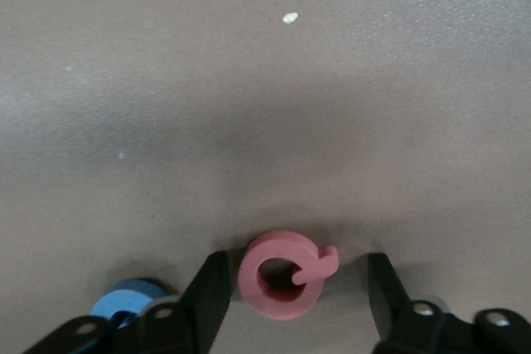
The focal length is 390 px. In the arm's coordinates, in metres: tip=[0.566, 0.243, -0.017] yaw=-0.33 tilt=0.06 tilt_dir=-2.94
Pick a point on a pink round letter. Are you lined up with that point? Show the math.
Pink round letter: at (288, 273)
Where the gripper would land: (298, 269)
Gap right in the image: about -0.004 m
Gap up in the image: about 0.004 m
Image right, in the arm's axes = (cos(yaw), sin(yaw)) = (cos(-0.33), sin(-0.33)) = (0.946, -0.324)
Image up, in the arm's axes = (-sin(yaw), cos(yaw)) = (0.324, 0.946)
Move = gap right * image right + gap up * image up = -0.004 * (0.946, -0.324) + 0.004 * (0.324, 0.946) = (-0.002, 0.005) m
Goal = tip + move = (0.566, 0.243) + (-0.002, 0.005) = (0.564, 0.248) m
Length of the move = sqrt((-0.002)^2 + 0.005^2) = 0.005 m
Lined up (within 0.02 m)? 0.005 < 0.02, so yes
